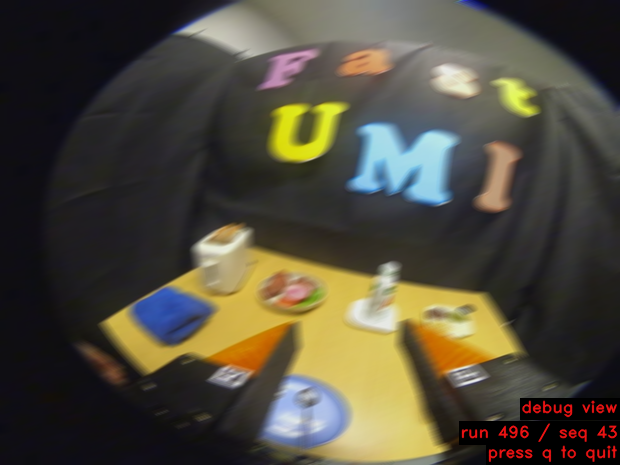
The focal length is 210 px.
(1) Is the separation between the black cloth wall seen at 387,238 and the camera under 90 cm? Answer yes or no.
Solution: yes
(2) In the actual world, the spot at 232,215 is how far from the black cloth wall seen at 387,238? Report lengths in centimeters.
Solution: It's about 72.5 cm.
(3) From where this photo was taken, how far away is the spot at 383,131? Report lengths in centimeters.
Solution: Close to 63.4 cm.
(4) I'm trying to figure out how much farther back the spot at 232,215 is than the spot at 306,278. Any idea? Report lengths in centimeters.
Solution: 26.5 cm behind.
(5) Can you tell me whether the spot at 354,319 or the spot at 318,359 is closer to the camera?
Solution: Should be the spot at 318,359.
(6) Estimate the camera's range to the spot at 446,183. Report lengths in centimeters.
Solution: Close to 59.5 cm.
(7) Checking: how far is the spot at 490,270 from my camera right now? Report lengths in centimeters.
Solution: I'd estimate 61.4 cm.
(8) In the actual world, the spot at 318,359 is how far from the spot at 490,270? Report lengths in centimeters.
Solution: Around 75.8 cm.
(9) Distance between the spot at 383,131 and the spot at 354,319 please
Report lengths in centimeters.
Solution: About 71.0 cm, straight-line.
